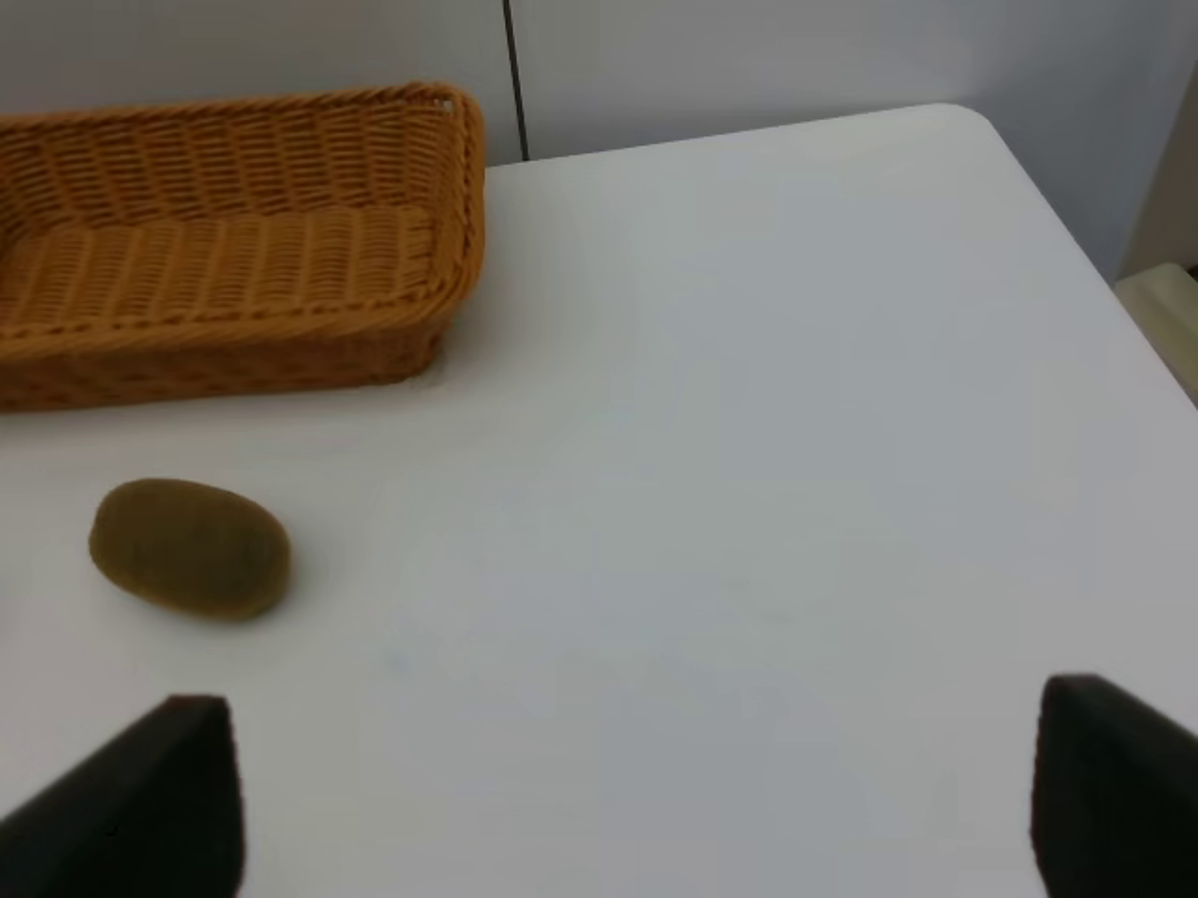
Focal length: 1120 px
Is the kiwi at (189, 547) narrow enough to grasp if the fingers open to 3.5 cm? True or false?
=> False.
To reach the light orange-tan basket at (281, 242), which is stationary, would the kiwi at (189, 547) move closer to the camera or farther from the camera?
=> farther
Toward the light orange-tan basket at (281, 242), does the kiwi at (189, 547) need to move up or down in the image?
=> up
Picture the camera frozen in place: which way must the kiwi at (189, 547) move to reach the horizontal centre of the image?
=> right
